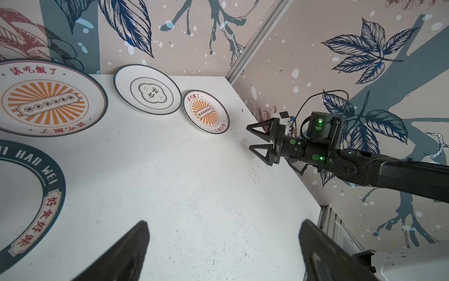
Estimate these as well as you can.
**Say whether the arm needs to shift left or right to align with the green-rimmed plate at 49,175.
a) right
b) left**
b)

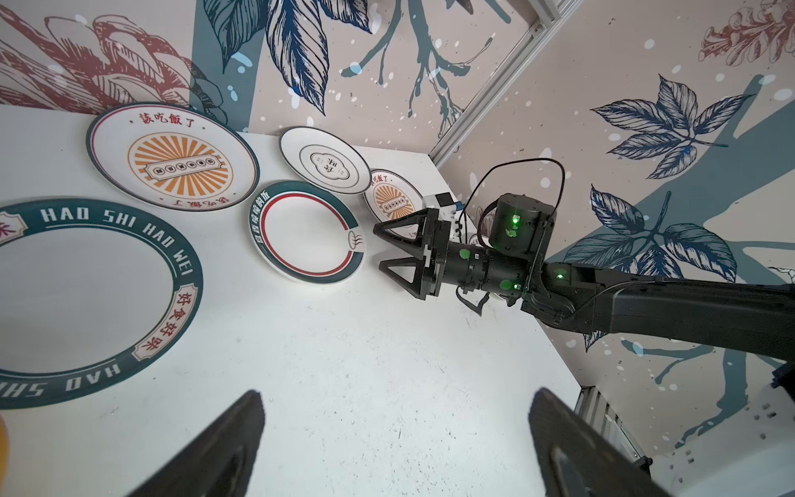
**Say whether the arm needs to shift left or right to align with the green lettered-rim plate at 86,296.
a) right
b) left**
b)

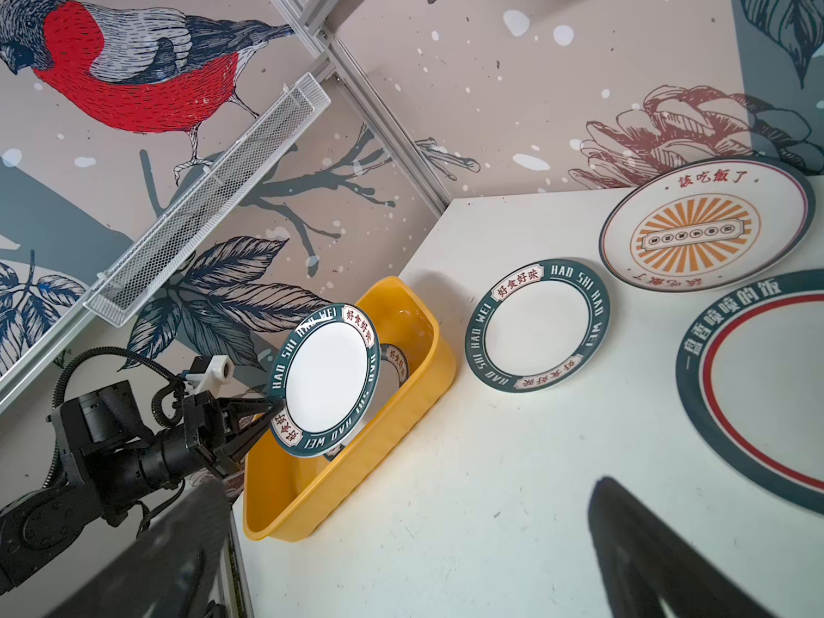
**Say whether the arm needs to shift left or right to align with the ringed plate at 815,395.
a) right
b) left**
a)

